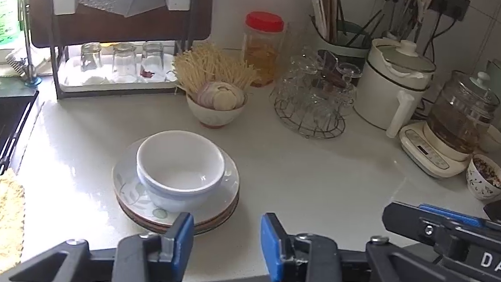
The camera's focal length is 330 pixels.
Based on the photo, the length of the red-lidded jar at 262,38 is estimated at 187 mm.
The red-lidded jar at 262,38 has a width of 90 mm.
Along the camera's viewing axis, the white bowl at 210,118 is 617 mm out.
